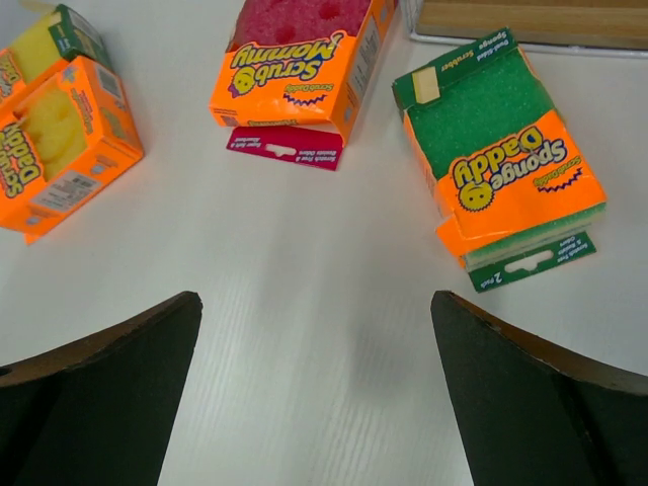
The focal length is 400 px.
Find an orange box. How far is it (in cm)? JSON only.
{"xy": [34, 203], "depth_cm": 33.6}
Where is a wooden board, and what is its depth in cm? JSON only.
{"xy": [615, 24], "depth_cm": 23.8}
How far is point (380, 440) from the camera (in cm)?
23.7
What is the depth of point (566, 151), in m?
0.195
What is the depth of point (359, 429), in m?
0.243
